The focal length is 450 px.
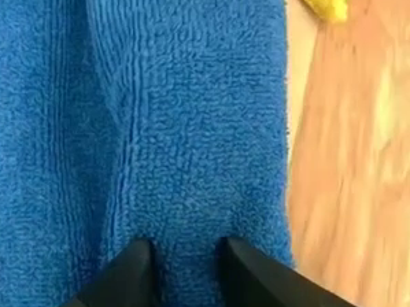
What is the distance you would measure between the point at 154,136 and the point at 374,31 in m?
0.08

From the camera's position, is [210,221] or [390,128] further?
[390,128]

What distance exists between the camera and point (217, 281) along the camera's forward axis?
103 mm

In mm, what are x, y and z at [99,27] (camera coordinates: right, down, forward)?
(-28, -33, 115)

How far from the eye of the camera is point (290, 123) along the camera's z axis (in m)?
0.13

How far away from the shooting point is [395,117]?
0.440 ft

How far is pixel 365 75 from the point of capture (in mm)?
136

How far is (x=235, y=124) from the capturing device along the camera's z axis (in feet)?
0.36

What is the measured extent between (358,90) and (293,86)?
0.02m

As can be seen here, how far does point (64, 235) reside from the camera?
10.6 centimetres

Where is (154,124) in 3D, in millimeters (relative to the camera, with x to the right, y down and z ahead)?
(-13, -7, 107)

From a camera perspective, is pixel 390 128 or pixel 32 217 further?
pixel 390 128

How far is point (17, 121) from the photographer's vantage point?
11.2 centimetres

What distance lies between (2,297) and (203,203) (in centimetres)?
5.4

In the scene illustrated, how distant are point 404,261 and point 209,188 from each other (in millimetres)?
58

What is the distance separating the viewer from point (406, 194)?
0.422ft

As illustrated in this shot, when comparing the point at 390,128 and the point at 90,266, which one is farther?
the point at 390,128

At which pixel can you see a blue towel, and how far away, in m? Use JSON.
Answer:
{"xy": [214, 68], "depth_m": 0.113}
